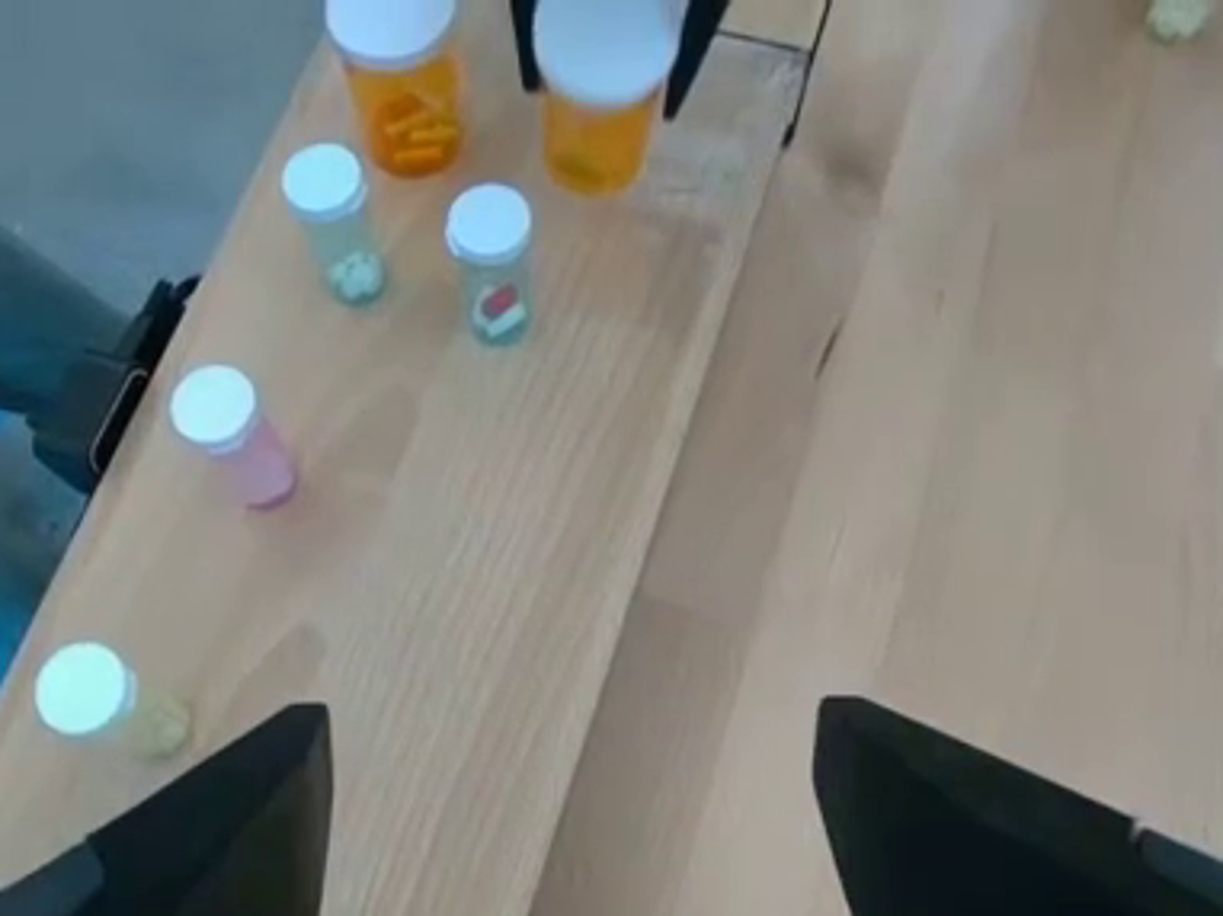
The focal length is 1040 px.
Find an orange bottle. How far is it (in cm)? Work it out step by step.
Location: (411, 126)
Edges: (350, 89), (462, 89)
Size in the image = 462 − 350 = 112 px
Actual size ≈ 4.1 cm
Distance from the camera = focal length × actual size ÷ size in the image = 1040 × 4.1 ÷ 112 = 38.1 cm
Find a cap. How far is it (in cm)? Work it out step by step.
Location: (488, 212)
Edges: (449, 224), (529, 224)
Size in the image = 529 − 449 = 80 px
Actual size ≈ 2.6 cm
Distance from the camera = focal length × actual size ÷ size in the image = 1040 × 2.6 ÷ 80 = 33.8 cm
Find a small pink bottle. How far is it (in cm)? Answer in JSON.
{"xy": [219, 421], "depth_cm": 31.5}
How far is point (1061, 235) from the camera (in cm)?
43.3
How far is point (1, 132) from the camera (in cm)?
152.4
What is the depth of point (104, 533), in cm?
37.4
